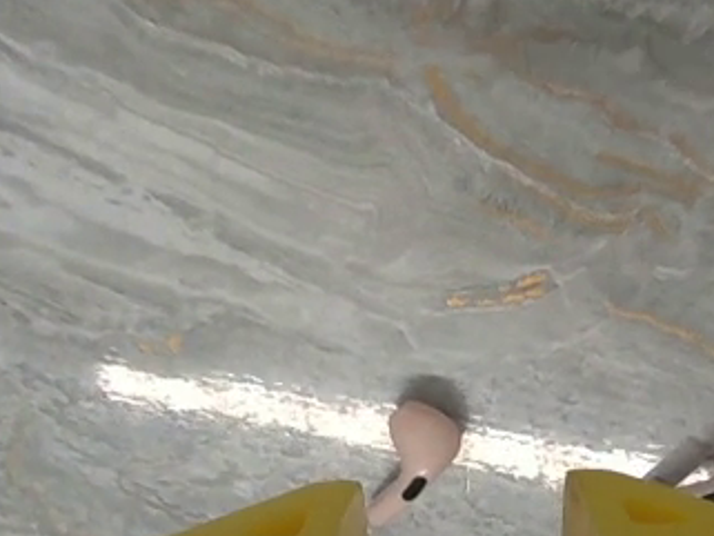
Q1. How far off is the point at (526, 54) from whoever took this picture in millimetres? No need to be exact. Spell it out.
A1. One hundred seventy-two millimetres

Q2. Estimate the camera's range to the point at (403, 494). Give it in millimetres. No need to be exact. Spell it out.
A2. Two hundred three millimetres

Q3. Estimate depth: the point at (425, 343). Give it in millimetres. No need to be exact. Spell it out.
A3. One hundred ninety-four millimetres

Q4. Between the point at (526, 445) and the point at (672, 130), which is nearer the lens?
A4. The point at (672, 130)

